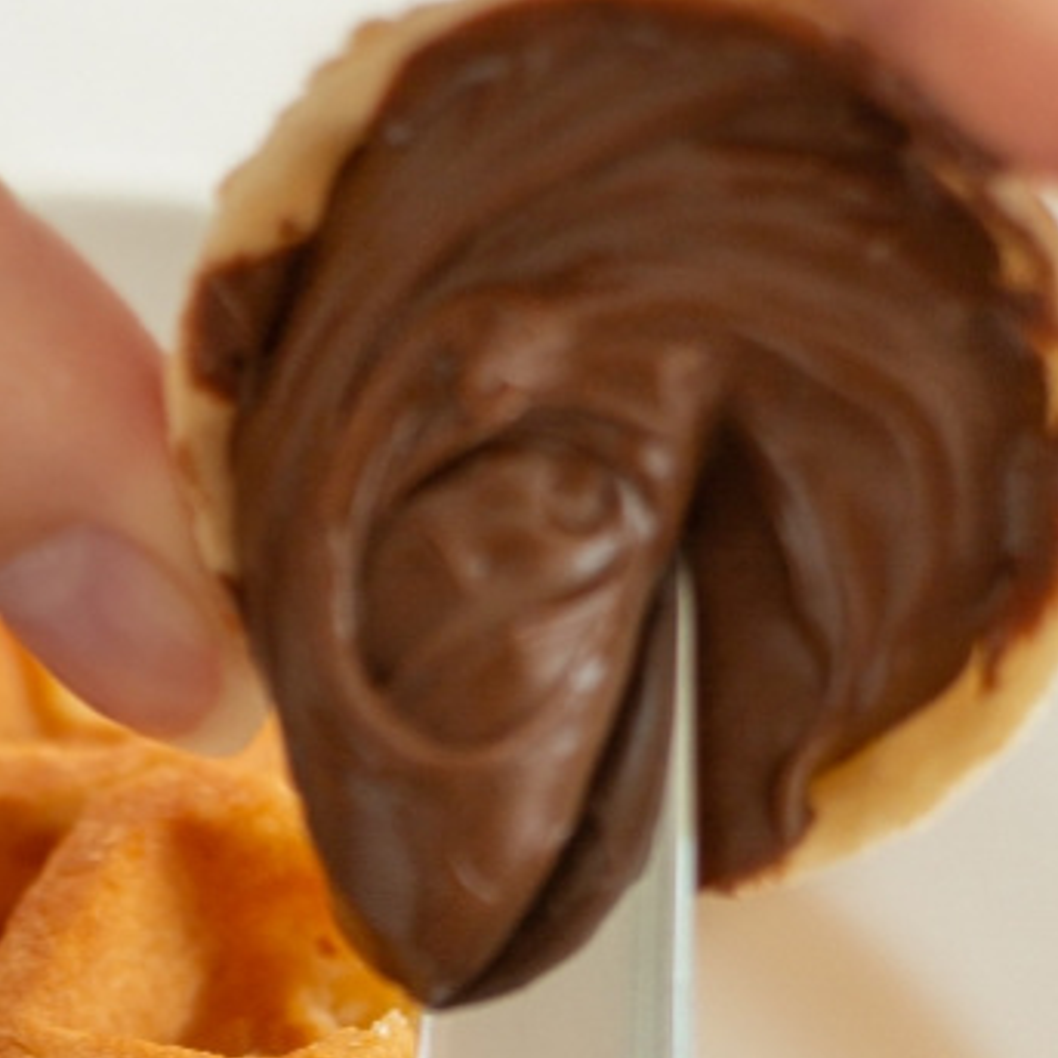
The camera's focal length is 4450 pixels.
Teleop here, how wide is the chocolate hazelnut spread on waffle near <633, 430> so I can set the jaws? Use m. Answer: Probably around 0.047 metres.
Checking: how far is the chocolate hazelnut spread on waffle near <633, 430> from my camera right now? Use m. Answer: 0.239 metres, roughly.
